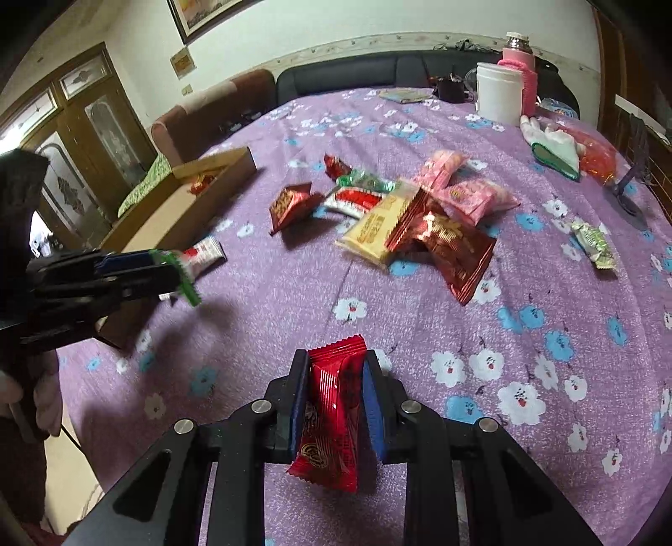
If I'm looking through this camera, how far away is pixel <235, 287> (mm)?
About 199 mm

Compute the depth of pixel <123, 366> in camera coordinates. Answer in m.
About 0.174 m

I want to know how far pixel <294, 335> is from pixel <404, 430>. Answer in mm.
About 101 mm

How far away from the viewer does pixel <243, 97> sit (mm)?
About 1266 mm

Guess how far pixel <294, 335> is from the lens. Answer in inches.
About 6.3 in

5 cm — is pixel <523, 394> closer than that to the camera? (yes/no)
No

